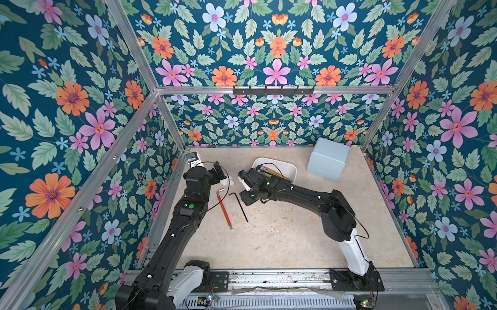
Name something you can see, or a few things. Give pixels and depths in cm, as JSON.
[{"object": "aluminium base rail", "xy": [336, 284], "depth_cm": 74.2}, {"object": "pale blue stacked box", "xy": [329, 159], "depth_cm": 94.9}, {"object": "thin black hex key", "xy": [240, 204], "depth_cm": 96.8}, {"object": "red handled hex key", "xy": [218, 197], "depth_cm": 99.4}]
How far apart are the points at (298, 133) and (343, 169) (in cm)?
36.9
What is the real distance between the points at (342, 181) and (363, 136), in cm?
36.3
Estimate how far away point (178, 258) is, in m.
0.476
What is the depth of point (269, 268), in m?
0.787
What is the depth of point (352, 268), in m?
0.641
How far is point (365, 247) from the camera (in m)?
0.841
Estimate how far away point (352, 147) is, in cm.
123.7
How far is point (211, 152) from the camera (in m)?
1.215
